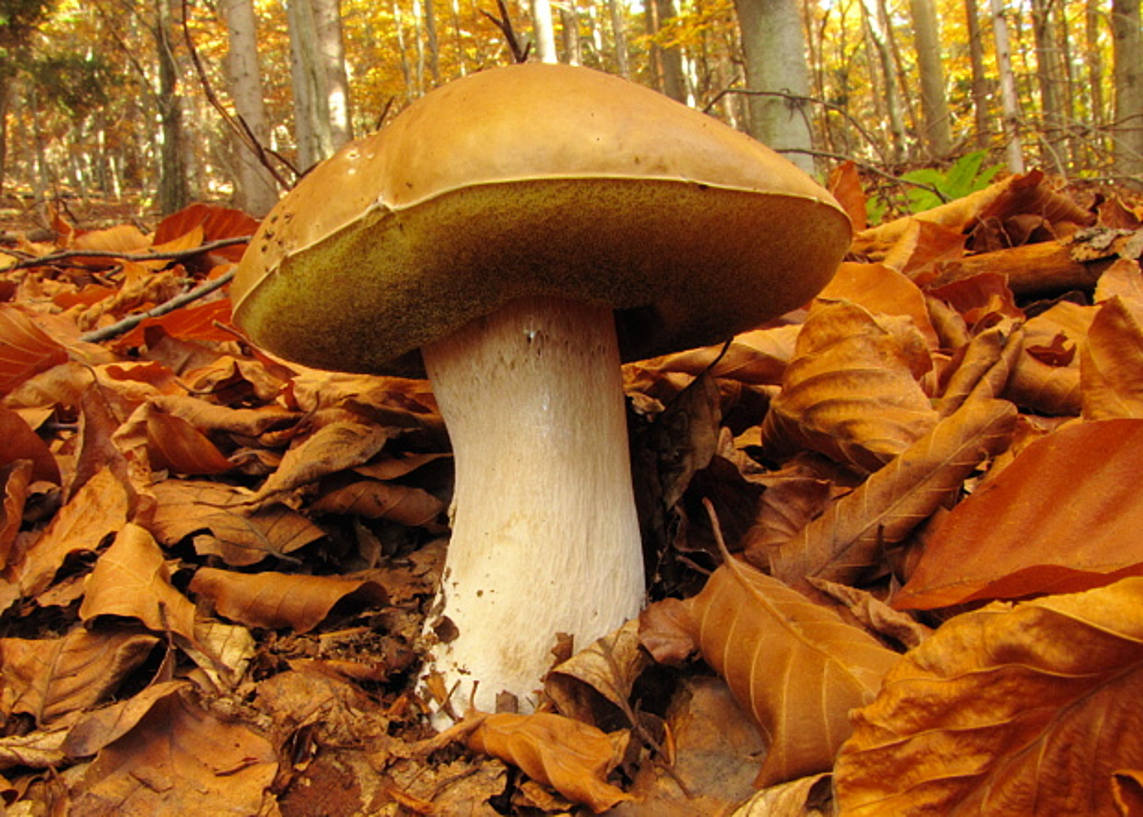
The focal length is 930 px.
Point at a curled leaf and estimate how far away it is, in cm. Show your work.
Position in the image: (786, 666)
Edge pixels: (718, 570), (841, 742)
Size in the image = √((841 − 718)² + (742 − 570)²) = 211 px
Physical size ≈ 4.2 cm
Distance = focal length × physical size ÷ size in the image = 930 × 4.2 ÷ 211 = 18.5 cm
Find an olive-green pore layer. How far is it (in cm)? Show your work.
Position in the image: (557, 255)
Edge pixels: (242, 299), (845, 238)
Size in the image = √((845 − 242)² + (299 − 238)²) = 606 px
Physical size ≈ 14.1 cm
Distance = focal length × physical size ÷ size in the image = 930 × 14.1 ÷ 606 = 21.6 cm
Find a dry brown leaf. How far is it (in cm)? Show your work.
Position in the image: (896, 495)
Edge pixels: (784, 580), (1013, 406)
Size in the image = √((1013 − 784)² + (580 − 406)²) = 288 px
Physical size ≈ 7.0 cm
Distance = focal length × physical size ÷ size in the image = 930 × 7.0 ÷ 288 = 22.6 cm
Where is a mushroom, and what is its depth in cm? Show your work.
Position in the image: (537, 319)
Edge pixels: (459, 707), (587, 71)
Size in the image = √((587 − 459)² + (707 − 71)²) = 649 px
Physical size ≈ 15.7 cm
Distance = focal length × physical size ÷ size in the image = 930 × 15.7 ÷ 649 = 22.5 cm
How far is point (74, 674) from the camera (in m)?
0.224
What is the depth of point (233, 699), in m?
0.226
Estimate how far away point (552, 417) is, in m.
0.246
